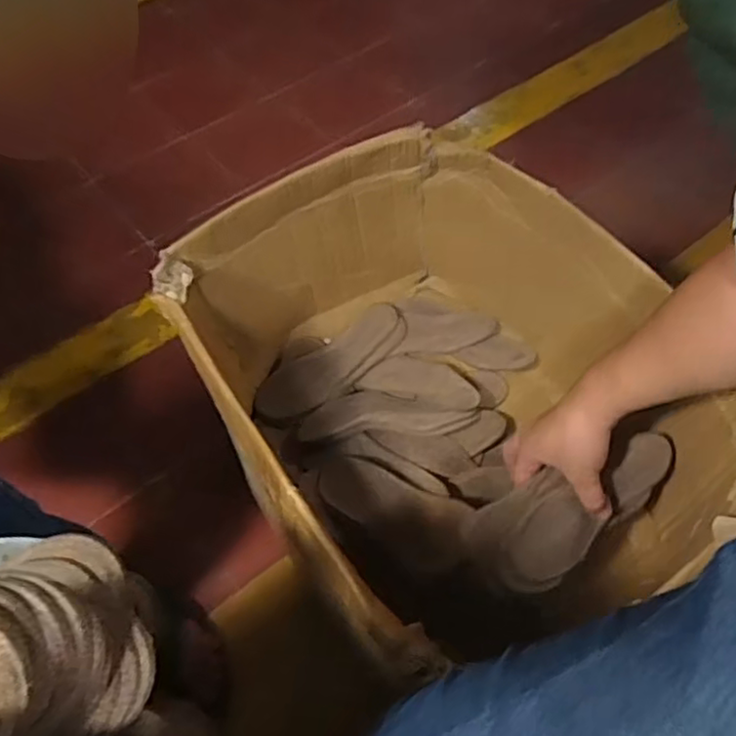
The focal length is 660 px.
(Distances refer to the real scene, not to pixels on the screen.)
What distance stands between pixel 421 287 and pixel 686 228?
53.1cm

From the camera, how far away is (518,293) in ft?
3.004

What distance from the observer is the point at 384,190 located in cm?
85.9

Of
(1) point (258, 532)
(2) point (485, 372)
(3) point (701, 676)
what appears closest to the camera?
(3) point (701, 676)

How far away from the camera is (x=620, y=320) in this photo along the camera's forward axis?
775 mm

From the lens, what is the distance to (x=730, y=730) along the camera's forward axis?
0.792 feet

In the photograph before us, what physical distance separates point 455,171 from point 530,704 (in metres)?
0.683

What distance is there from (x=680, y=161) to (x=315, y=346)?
2.452 feet

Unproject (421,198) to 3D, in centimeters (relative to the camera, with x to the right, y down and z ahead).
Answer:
(7.1, -22.0, 87.2)

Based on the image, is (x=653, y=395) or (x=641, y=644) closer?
(x=641, y=644)

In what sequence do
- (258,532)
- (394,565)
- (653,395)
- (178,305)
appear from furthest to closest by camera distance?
1. (258,532)
2. (394,565)
3. (178,305)
4. (653,395)

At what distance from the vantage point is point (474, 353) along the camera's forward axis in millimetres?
975

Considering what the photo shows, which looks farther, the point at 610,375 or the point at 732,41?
the point at 732,41

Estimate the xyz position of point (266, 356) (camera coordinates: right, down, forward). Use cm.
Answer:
(-14.7, -1.6, 98.3)

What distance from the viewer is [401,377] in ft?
3.117

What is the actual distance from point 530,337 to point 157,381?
1.819ft

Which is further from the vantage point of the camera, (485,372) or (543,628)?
(485,372)

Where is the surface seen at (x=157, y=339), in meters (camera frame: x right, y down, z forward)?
(-0.329, -0.044, 1.063)

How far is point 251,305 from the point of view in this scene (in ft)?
2.912

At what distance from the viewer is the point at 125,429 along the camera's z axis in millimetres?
962

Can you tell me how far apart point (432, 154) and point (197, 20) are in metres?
1.077

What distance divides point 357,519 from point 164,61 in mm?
1044

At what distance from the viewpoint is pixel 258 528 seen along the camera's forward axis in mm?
875
